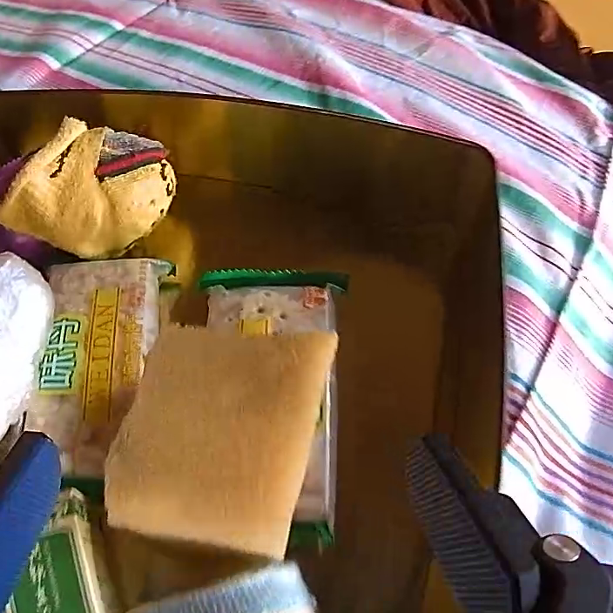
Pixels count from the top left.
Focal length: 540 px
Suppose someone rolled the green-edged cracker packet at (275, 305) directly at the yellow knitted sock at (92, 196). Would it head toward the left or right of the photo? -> left
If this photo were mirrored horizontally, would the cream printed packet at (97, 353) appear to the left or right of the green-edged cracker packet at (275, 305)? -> right
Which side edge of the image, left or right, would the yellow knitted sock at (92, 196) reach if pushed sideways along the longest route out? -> right
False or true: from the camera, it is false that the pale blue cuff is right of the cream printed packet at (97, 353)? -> false
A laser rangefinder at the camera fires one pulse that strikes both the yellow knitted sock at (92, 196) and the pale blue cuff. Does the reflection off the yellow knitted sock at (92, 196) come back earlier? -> no
